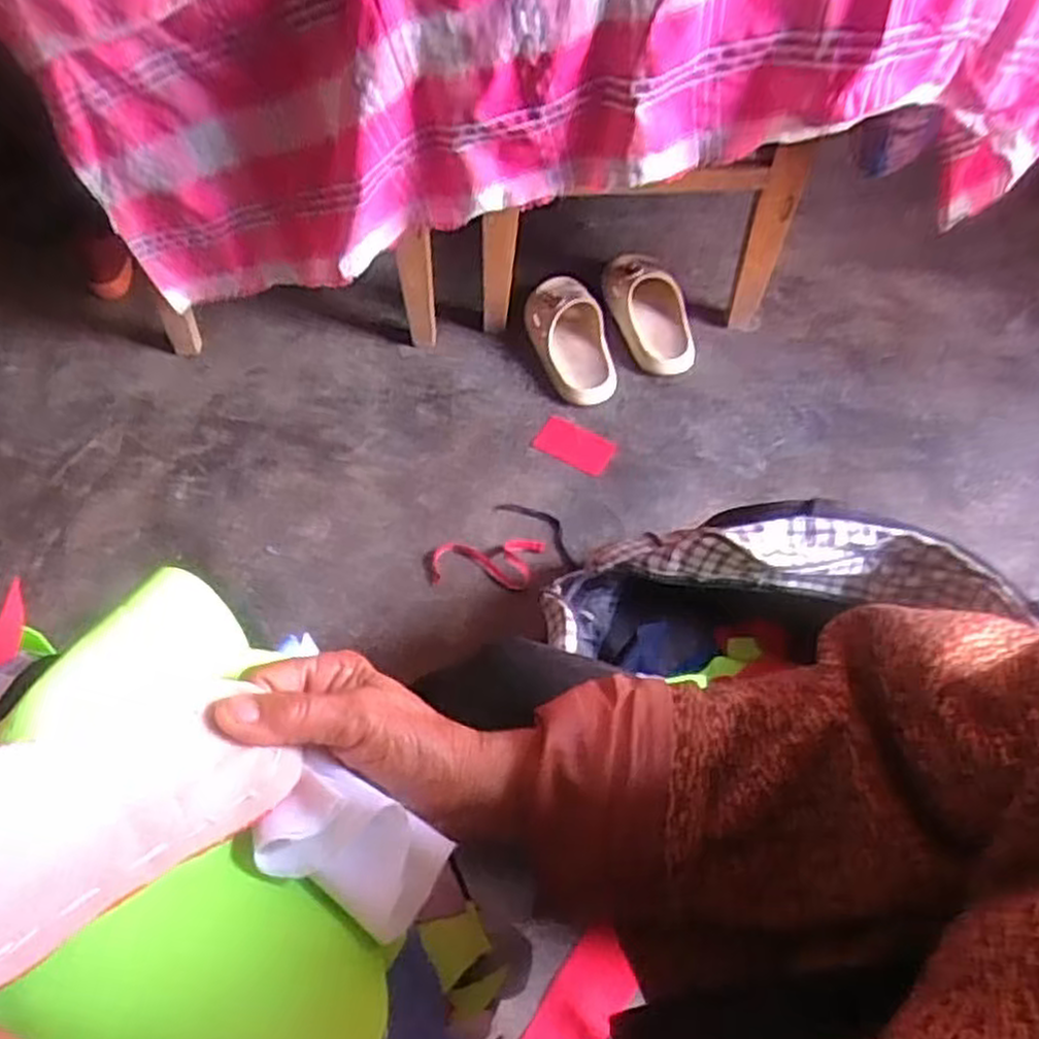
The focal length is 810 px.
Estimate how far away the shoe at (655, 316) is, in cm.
113.6
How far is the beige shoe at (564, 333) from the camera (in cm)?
112.5
